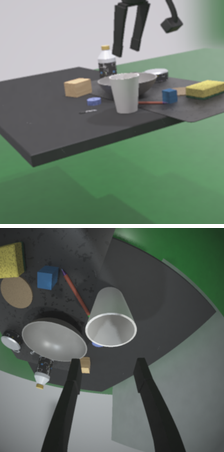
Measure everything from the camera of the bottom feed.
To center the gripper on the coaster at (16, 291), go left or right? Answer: Left
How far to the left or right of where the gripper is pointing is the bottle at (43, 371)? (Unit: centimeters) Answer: Left: 22.2 cm
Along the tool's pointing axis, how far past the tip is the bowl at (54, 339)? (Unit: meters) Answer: 0.197 m
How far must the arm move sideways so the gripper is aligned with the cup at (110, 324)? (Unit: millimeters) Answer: Right: 12 mm
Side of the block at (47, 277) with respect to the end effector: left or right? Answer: Left
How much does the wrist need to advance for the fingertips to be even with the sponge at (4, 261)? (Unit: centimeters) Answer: 8.6 cm
